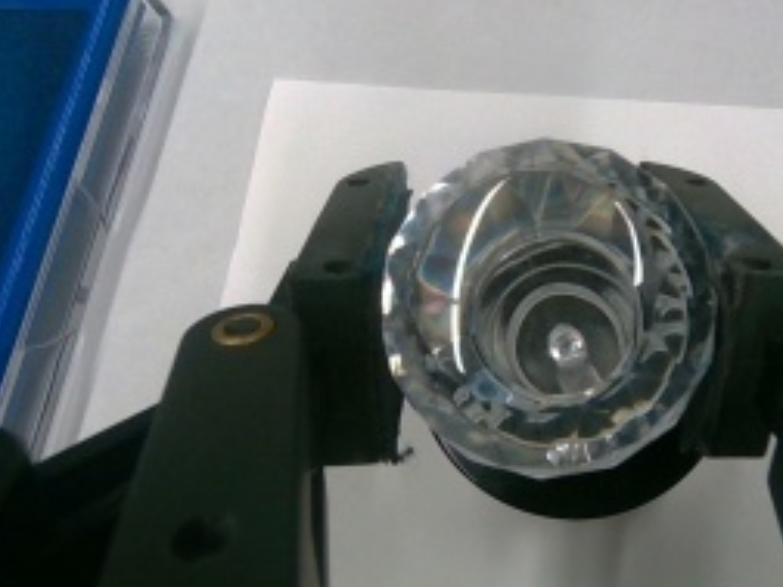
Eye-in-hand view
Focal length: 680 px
Query: The round crystal knob — how wide is it in reality in cm?
Result: 4.1 cm
Query: Give me the range from the camera to the round crystal knob. (in cm)
Result: 8.7 cm
